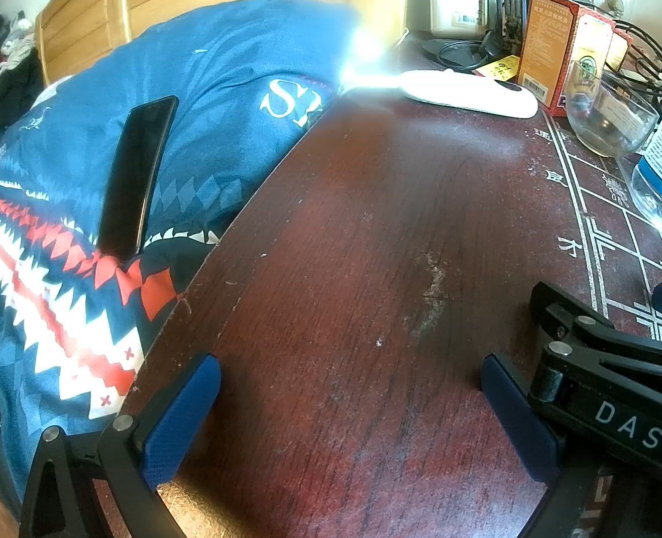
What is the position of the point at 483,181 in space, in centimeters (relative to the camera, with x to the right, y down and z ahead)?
(4.7, -2.7, 8.5)

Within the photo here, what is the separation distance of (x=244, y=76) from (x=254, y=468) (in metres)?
0.124

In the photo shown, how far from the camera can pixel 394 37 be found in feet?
0.686

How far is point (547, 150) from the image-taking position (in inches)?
3.95

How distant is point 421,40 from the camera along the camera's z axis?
20.6 centimetres

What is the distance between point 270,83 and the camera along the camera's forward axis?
4.06 inches

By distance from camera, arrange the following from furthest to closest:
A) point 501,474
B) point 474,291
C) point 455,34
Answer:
point 455,34 → point 474,291 → point 501,474

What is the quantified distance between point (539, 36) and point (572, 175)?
0.106 metres

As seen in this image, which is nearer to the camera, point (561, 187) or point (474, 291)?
point (474, 291)

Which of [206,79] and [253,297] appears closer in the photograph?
[253,297]

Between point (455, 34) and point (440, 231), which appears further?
point (455, 34)

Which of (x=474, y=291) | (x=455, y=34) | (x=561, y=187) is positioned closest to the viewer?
(x=474, y=291)

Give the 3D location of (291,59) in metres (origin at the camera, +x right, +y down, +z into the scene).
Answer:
(-0.018, -0.088, 0.107)

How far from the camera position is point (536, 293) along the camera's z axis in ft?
0.190

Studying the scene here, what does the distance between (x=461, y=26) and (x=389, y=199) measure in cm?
23.5

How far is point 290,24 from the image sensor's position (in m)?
0.107

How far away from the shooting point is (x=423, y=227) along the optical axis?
0.243ft

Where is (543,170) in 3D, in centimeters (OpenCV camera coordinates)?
(7.9, -3.7, 9.1)

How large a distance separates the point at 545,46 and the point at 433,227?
160 millimetres

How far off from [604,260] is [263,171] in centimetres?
11.6

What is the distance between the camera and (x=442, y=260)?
0.068m

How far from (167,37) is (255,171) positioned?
10.7 cm

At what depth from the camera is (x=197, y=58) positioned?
0.334 feet
